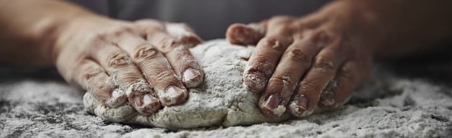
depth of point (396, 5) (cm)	96.8
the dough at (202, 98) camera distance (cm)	67.4
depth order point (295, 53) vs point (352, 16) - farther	point (352, 16)
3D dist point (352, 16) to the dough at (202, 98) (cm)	33.9
